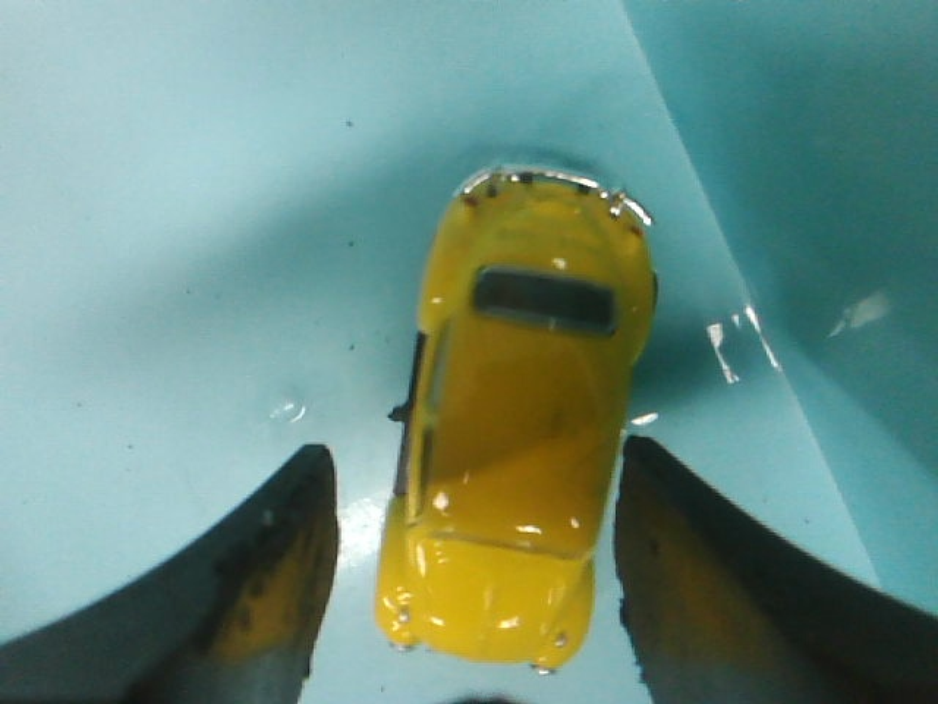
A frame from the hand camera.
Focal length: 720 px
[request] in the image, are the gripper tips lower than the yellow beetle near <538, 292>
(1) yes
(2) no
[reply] 1
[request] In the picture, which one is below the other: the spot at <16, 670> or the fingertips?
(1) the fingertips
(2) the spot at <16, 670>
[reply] 2
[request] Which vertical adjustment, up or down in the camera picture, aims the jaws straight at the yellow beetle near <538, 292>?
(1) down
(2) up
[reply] 2
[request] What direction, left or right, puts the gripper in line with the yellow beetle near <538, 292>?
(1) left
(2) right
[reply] 2
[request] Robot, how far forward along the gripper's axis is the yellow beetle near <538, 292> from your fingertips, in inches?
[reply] 0.9 inches
